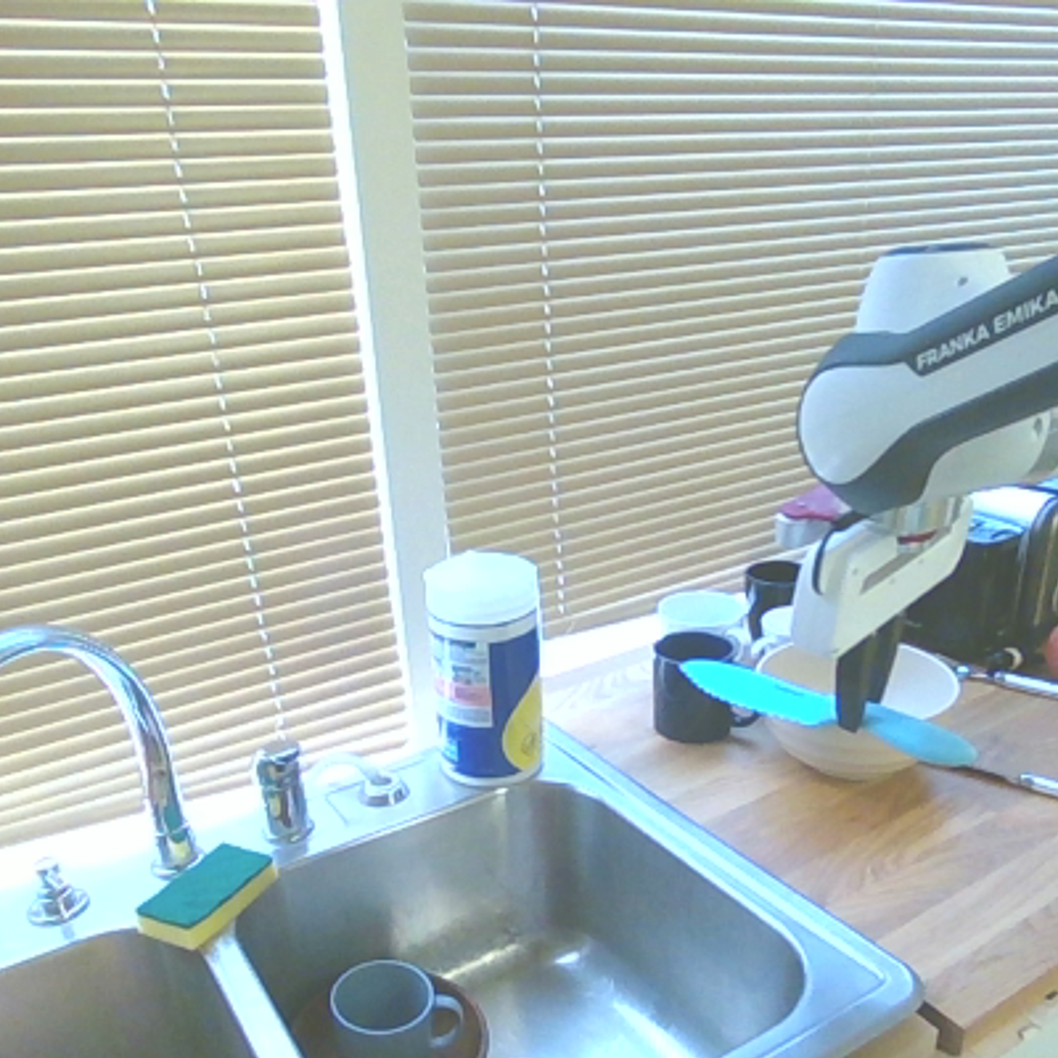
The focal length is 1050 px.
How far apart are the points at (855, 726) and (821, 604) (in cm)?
15.7
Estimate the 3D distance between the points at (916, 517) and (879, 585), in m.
0.058
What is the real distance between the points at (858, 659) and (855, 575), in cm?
8.7
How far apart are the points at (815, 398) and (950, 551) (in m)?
0.277
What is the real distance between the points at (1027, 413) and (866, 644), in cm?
29.6
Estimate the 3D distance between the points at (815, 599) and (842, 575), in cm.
2.3
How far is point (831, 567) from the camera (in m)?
0.671
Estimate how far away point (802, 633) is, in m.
0.694
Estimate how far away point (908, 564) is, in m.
0.744
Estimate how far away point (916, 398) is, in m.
0.520
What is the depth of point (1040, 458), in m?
0.578
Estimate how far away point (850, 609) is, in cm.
70.3
